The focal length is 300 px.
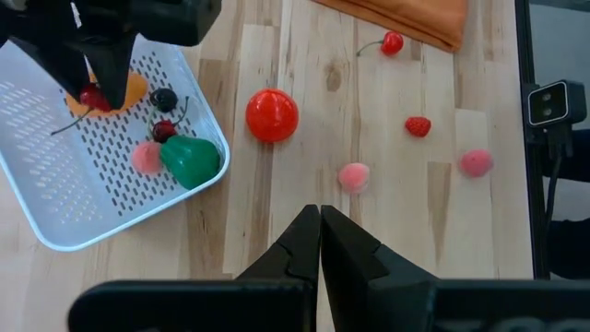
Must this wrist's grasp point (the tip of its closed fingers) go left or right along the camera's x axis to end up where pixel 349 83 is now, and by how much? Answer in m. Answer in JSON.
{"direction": "right", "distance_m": 0.052}

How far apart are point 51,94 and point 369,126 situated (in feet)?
1.110

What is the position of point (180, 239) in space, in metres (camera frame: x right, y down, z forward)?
(-0.119, 0.072, 0.303)

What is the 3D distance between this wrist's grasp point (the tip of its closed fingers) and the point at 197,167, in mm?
196

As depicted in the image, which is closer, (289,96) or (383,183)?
(289,96)

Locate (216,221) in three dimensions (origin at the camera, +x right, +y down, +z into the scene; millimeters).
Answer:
(-84, 55, 310)

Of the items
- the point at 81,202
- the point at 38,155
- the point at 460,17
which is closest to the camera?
the point at 38,155

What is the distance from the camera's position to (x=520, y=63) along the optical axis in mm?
393

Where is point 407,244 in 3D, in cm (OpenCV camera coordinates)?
(12.4, 8.6, 33.7)

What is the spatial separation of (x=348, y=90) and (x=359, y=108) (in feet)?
0.080

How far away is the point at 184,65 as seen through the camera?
0.804 feet

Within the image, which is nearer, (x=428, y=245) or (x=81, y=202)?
(x=81, y=202)

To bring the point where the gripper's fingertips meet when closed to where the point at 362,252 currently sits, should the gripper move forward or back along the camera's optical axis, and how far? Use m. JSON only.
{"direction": "back", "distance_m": 0.040}

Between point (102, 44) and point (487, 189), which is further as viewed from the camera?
point (487, 189)

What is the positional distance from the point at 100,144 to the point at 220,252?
0.166 metres

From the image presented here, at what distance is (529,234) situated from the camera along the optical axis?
1.182ft

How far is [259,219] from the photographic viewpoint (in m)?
0.317

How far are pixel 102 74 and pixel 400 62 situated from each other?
0.315 metres

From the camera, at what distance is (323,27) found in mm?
359

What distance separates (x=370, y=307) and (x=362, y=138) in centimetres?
30.2

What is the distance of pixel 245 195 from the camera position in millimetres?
318

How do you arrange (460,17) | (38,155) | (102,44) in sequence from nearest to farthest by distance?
1. (102,44)
2. (38,155)
3. (460,17)

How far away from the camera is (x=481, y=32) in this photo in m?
0.391

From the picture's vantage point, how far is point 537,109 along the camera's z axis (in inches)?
14.17

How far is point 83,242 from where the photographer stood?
23.3 cm

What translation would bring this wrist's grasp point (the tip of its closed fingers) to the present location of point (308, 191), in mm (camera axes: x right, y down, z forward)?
(2, 6, 219)

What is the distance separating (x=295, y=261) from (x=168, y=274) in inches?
10.97
